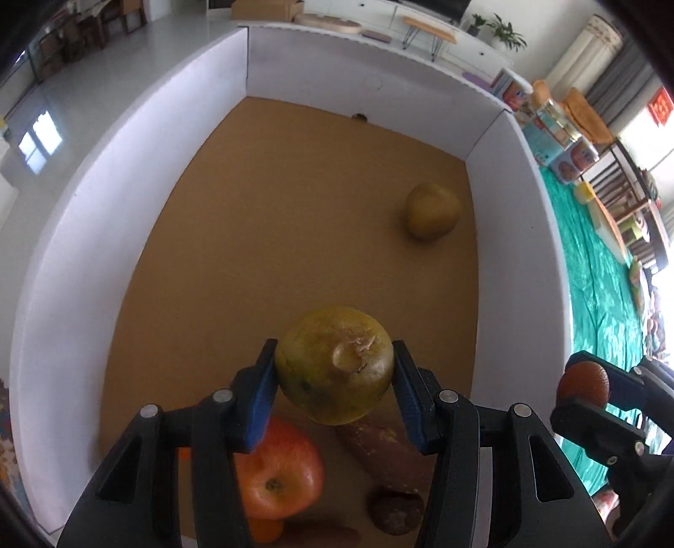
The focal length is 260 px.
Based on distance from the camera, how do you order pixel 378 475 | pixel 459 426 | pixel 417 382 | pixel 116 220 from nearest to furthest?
pixel 459 426
pixel 417 382
pixel 116 220
pixel 378 475

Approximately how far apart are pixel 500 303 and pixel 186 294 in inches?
9.49

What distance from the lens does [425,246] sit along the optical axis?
8.38 inches

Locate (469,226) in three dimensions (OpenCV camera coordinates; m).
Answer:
(0.136, -0.054, 0.233)

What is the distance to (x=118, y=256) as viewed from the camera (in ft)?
0.433

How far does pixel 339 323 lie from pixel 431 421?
0.160 ft

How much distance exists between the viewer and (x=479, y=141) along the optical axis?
0.239 m

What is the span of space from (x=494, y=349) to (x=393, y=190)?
0.165 meters

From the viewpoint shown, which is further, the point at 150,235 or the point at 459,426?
the point at 150,235

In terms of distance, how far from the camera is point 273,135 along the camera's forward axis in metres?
0.221

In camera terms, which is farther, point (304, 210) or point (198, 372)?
point (304, 210)

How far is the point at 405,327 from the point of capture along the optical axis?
0.186 metres

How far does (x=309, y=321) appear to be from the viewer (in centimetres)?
10.0

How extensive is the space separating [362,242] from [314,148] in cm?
10.6

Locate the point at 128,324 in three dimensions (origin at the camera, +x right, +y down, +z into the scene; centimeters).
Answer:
(-14.9, 3.2, 14.3)

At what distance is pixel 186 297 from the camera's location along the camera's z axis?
0.160 m

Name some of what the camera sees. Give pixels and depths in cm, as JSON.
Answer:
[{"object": "yellow-green fruit", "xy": [335, 365], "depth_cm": 8.6}]

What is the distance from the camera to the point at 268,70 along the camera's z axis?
0.202 m
